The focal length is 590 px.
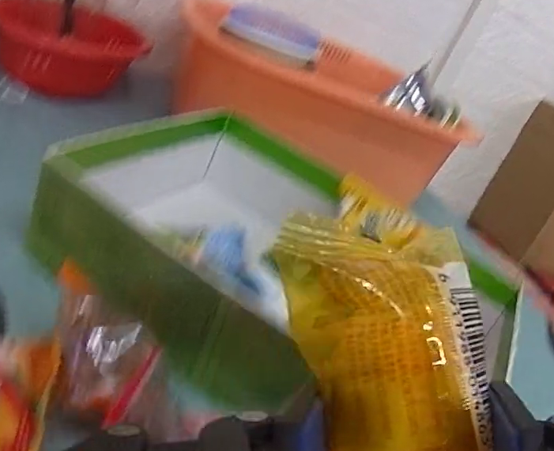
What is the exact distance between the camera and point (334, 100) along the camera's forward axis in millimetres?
504

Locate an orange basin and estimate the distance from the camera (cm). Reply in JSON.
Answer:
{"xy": [300, 101], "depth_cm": 50.1}

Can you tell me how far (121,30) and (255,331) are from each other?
473mm

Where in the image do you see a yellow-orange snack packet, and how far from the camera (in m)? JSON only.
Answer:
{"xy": [403, 378], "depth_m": 0.125}

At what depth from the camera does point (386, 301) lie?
0.130m

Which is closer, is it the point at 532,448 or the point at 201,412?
the point at 532,448

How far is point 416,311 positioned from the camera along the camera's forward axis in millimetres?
127

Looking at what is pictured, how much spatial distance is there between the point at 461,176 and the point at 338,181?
55.2 centimetres

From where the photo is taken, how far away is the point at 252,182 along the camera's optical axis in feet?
1.602

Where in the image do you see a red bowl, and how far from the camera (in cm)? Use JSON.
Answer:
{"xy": [67, 46], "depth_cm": 49.4}

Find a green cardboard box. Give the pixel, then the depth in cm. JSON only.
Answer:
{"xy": [174, 299], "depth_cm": 28.8}

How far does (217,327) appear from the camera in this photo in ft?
0.920

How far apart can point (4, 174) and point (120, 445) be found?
362 mm

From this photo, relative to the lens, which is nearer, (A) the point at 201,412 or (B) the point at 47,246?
(A) the point at 201,412

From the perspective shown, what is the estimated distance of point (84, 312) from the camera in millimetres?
252

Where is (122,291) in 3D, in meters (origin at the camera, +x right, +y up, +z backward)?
(-0.083, -0.034, -0.304)

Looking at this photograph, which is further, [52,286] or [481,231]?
[481,231]

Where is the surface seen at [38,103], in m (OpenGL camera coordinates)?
(-0.231, 0.115, -0.520)

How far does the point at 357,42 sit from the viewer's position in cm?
76.5

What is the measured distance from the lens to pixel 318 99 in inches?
19.76

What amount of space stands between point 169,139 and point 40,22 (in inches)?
10.96
